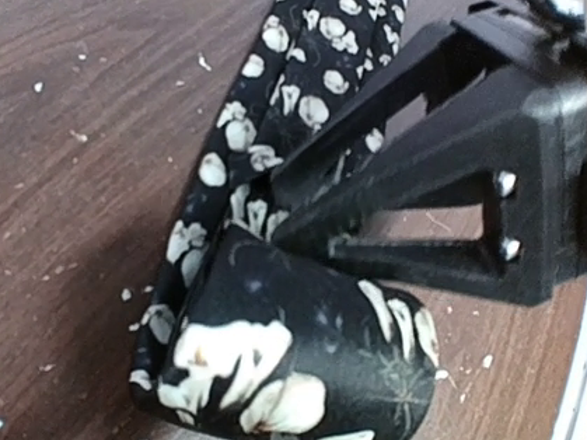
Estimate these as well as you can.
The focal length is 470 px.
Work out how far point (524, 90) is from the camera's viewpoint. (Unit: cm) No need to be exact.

9

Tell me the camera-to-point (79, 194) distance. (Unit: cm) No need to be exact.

14

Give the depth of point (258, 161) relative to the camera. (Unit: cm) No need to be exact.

17

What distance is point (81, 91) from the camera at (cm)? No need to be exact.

15

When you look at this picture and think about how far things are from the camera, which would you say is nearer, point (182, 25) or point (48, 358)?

point (48, 358)

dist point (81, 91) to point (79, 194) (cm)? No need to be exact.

4

